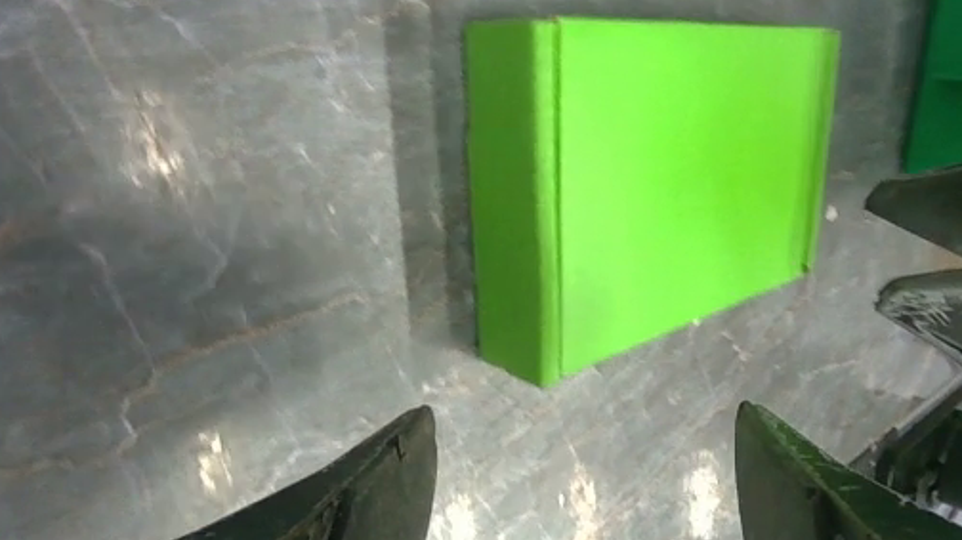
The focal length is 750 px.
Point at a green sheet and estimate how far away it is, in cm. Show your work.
Location: (648, 153)
Edge pixels: (651, 21), (651, 338)
Apparent size = 338 - 21 = 317 px
Real size ≈ 7.9 cm
Distance = focal length × real size / apparent size = 750 × 7.9 / 317 = 18.7 cm
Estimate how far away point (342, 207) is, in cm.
15.3
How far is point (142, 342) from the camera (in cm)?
13.2
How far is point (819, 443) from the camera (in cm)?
37.9
